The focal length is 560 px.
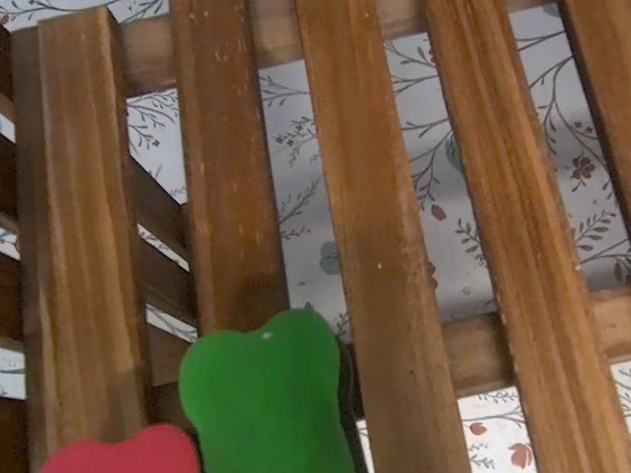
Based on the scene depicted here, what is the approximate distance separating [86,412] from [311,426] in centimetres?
6.6

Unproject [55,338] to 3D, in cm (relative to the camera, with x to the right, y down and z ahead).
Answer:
(-6.9, 2.7, 16.3)

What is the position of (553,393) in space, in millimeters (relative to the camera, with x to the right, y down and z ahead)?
(61, 37, 134)

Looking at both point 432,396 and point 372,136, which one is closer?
point 432,396

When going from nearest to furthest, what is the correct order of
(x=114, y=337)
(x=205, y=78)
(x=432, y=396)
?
(x=432, y=396) → (x=114, y=337) → (x=205, y=78)

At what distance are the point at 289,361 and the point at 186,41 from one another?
0.105 metres

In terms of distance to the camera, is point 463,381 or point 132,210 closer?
point 463,381

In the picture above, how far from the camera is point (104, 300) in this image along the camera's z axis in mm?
164

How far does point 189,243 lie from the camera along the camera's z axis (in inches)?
6.57

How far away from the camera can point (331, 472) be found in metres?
0.120

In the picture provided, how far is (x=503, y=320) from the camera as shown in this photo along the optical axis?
0.143 m

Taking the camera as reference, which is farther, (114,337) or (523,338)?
(114,337)

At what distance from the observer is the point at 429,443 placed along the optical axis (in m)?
0.135

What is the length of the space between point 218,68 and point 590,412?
0.459 ft

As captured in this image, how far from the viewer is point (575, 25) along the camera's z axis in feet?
0.548

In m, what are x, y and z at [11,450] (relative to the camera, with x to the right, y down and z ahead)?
(-0.076, 0.052, 0.150)

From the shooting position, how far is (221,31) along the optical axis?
0.187m

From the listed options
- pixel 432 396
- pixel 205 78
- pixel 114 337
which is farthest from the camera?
pixel 205 78

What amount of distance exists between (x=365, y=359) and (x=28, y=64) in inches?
5.39

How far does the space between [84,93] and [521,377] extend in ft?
0.492

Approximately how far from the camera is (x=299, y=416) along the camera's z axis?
0.126 meters

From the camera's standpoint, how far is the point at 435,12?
0.176 metres
